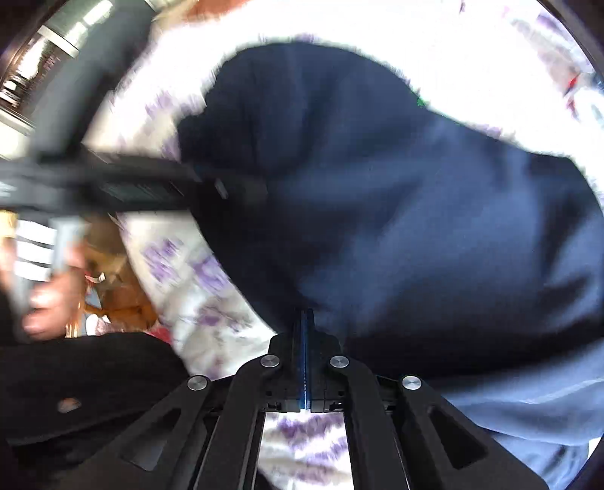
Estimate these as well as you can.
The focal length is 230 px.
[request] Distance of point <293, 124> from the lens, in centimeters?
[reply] 14.8
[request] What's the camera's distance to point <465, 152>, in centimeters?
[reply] 13.4
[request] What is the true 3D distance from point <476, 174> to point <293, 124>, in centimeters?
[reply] 14.3
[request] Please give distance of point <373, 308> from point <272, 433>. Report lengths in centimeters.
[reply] 12.0
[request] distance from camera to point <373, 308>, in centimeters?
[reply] 13.9
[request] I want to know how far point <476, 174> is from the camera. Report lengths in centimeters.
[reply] 13.1
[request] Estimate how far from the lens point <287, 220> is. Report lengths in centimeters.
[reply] 15.0
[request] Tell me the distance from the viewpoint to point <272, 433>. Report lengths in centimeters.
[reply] 13.5
